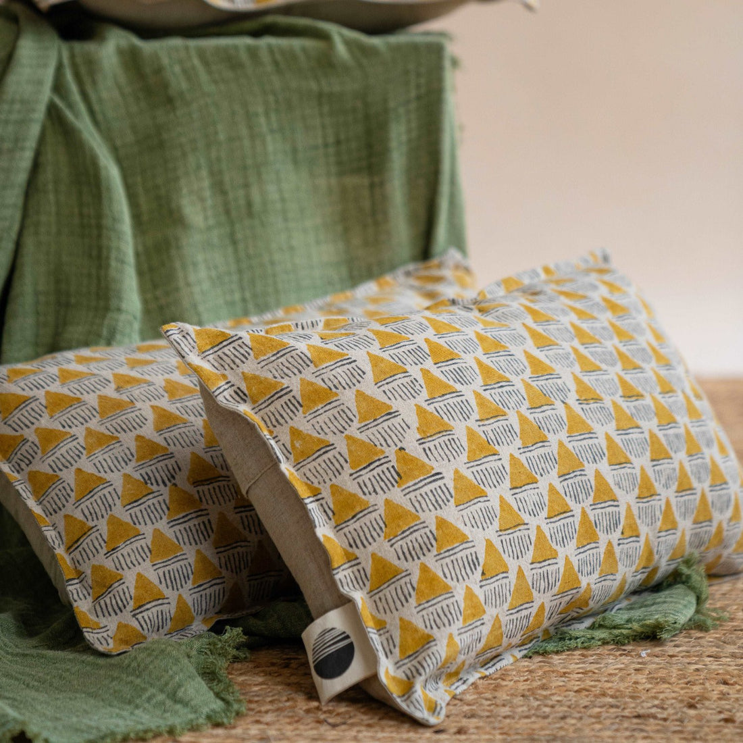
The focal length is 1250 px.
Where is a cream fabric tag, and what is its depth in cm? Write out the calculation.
Location: (339, 652)
Edges: (336, 696), (341, 606)
Size in the image = √((341 - 336)² + (696 - 606)²) = 90 px
Real size ≈ 5.3 cm
Depth = focal length × real size / size in the image = 1250 × 5.3 / 90 = 73.6 cm
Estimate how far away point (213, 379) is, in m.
0.77
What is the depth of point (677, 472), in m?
0.87
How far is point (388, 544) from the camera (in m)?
0.74
